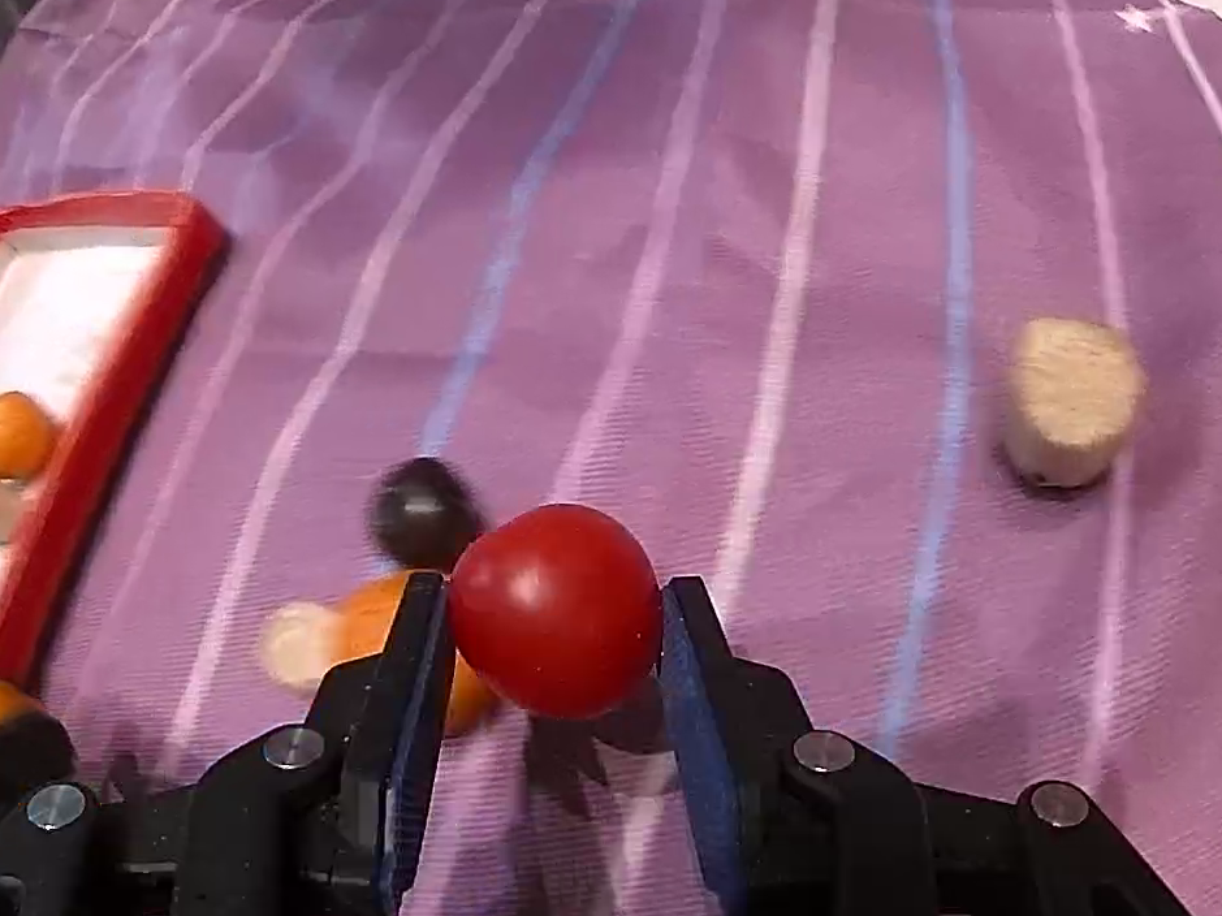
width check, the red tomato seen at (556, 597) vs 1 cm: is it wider Yes
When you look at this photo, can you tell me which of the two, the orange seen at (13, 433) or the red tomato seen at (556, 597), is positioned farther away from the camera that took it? The farther one is the orange.
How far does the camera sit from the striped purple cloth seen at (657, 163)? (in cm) Around 22.7 cm.
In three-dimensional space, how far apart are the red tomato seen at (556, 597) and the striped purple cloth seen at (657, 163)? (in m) Estimated: 0.156 m.
